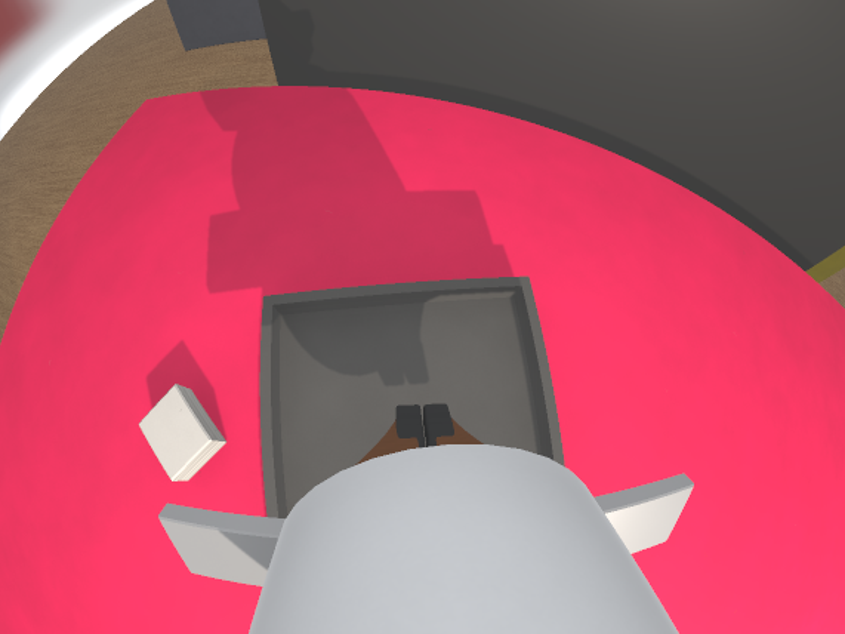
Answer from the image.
Given the gripper's current pointing direction, how far ahead of the fingertips is the point at 357,356? Use millimeters. A rough figure will do. Write numbers in words.
twenty-eight millimetres
In the wrist view, how should the gripper be shifted to sit in line with the block? Use millimeters. A rough figure will do. Write numbers in words.
one hundred three millimetres to the left, eight millimetres down
gap between jaw tips and the point at 545,187? Use millimeters. A rough figure will do. Write numbers in words.
one hundred sixty-one millimetres
What movement along the gripper's own three axes takes its tips to the point at 490,218? Use millimeters. A rough figure will do. Write numbers in words.
forty-three millimetres to the right, seventy-seven millimetres up, seventy-six millimetres forward
Please check if the fingers are aligned to the point at 357,356 within 20 millimetres. (Y/N)
N
